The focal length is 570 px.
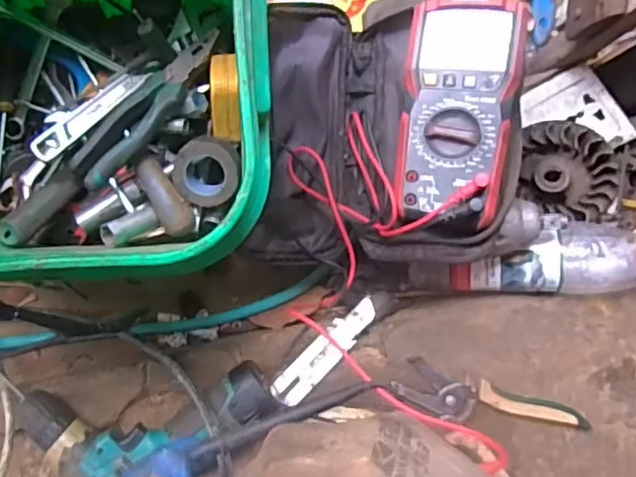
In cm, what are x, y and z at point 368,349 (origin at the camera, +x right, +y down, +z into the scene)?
(4.1, 10.5, 59.1)

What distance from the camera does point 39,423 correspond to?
1.663 ft

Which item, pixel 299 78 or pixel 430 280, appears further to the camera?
pixel 430 280

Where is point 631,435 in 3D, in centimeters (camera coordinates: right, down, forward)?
(26.3, 16.8, 59.7)

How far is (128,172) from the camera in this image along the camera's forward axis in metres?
0.553

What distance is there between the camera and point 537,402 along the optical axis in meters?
0.576

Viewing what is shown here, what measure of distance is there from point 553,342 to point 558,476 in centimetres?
11.5

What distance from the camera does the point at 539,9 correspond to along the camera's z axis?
2.081 feet

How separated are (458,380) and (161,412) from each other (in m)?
0.282

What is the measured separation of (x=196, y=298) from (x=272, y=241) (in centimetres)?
13.9

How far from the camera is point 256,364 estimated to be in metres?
0.558

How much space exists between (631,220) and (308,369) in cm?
33.9

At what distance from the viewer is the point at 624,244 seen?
0.559 meters

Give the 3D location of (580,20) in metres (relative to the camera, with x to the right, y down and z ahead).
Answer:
(0.206, -0.182, 0.510)

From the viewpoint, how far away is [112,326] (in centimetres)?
35.3

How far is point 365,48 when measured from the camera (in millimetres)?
545

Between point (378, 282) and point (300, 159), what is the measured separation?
0.159 m

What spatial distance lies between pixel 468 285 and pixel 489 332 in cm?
4.9

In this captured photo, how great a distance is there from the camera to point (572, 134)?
586 millimetres
